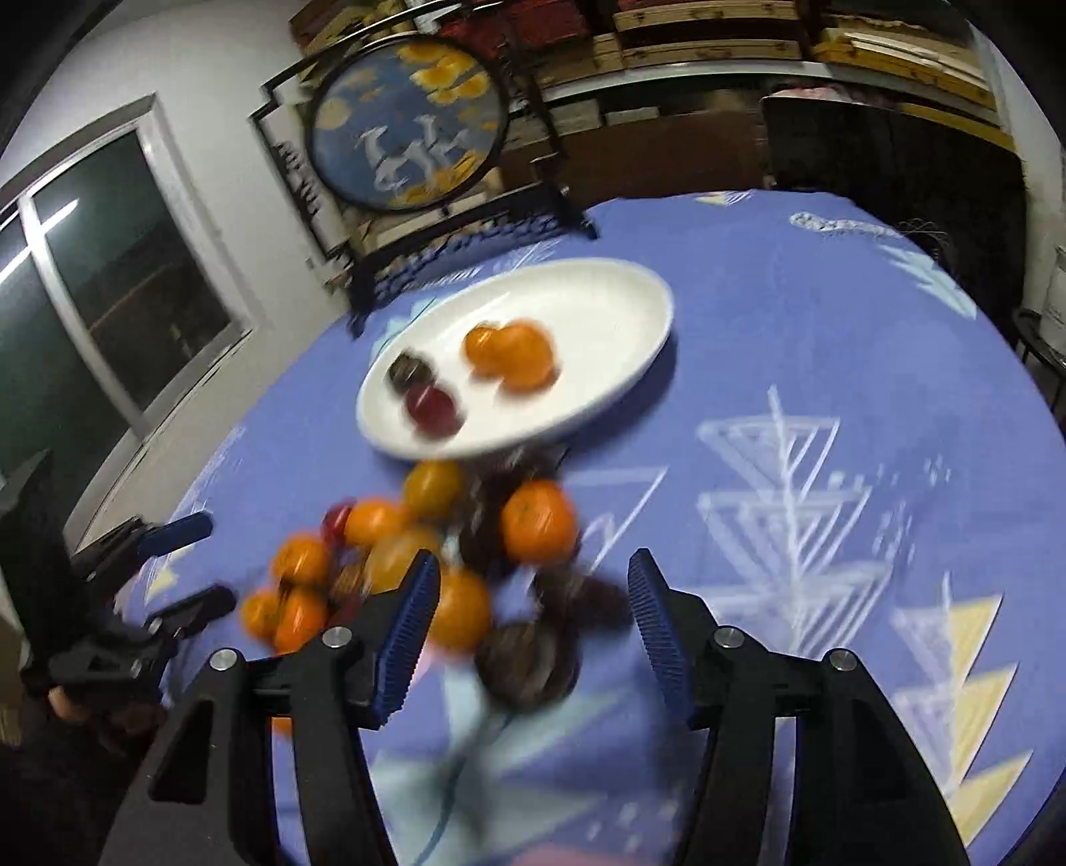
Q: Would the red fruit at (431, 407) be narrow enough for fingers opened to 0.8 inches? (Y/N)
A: N
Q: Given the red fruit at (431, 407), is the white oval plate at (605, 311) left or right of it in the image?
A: right
